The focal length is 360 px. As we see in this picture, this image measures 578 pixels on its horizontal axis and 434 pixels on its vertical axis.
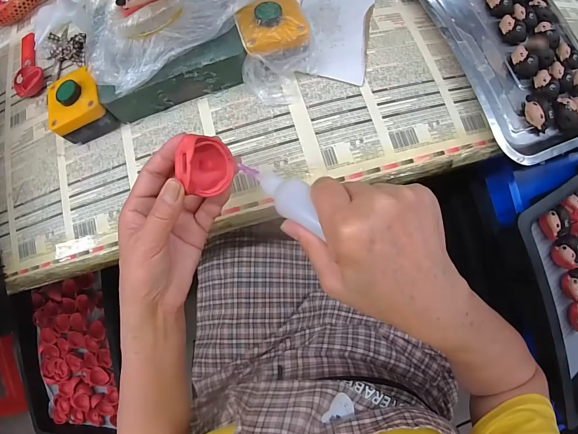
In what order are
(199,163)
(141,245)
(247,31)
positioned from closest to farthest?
(141,245) < (199,163) < (247,31)

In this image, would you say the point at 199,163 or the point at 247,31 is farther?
the point at 247,31

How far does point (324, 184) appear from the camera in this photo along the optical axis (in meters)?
0.226

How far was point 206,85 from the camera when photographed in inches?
14.49

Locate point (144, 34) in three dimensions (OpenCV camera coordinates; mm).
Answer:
(-135, -178, 298)

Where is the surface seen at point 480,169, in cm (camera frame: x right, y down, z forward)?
(31.0, -7.7, 52.5)

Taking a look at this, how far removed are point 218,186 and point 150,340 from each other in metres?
0.148

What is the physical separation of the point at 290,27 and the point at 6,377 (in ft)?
4.785

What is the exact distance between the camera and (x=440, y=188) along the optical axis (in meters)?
0.625

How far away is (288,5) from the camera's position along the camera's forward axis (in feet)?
1.105

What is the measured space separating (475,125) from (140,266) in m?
0.385

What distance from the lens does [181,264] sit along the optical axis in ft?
0.962

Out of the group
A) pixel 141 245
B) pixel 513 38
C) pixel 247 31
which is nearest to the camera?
pixel 141 245

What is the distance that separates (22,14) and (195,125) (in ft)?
1.316

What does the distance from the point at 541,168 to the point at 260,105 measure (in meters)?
0.460

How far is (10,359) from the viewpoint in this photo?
37.68 inches

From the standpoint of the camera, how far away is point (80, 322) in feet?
2.486

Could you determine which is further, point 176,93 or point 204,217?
point 176,93

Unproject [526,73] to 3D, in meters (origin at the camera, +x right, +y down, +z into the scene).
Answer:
(0.318, -0.188, 0.377)

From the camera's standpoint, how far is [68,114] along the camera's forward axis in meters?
0.327

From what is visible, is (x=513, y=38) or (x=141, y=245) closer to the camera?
(x=141, y=245)

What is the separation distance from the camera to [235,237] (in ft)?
1.717

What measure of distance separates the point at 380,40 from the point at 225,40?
0.192 meters
